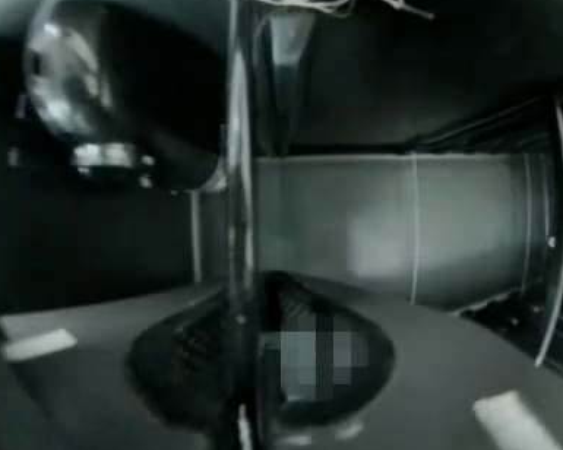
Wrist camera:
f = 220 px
The estimated depth of point 443,301 from the camera is 34 cm.
The distance between the lens and point 347,159 is 31 cm.
Point 395,288 lies at roughly 35 cm from the camera.
From where the picture was taken, point 304,253 is about 34 cm away.
Measured from the camera, point 316,162 is 31 cm away.
distance from point 304,253 to point 395,288 is roughly 16 cm
